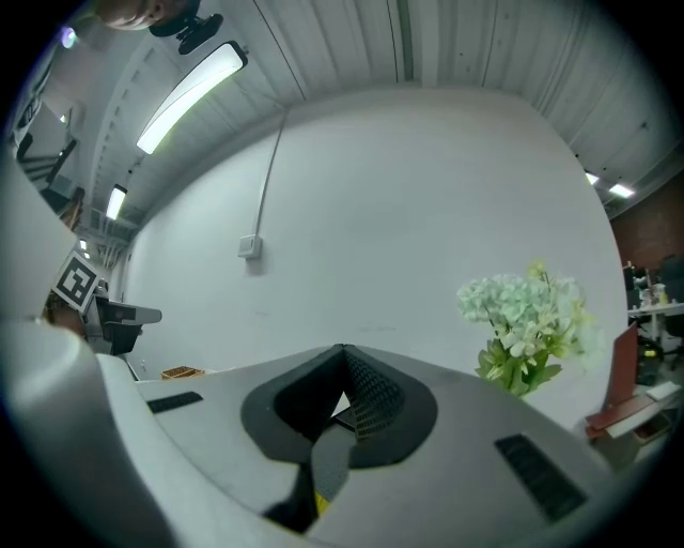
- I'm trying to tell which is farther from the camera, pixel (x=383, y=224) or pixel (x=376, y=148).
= pixel (x=376, y=148)
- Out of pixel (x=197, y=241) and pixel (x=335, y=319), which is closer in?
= pixel (x=335, y=319)
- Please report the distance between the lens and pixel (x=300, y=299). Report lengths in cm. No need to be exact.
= 54
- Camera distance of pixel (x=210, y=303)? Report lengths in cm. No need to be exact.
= 66
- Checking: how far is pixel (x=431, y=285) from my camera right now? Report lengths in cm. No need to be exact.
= 45
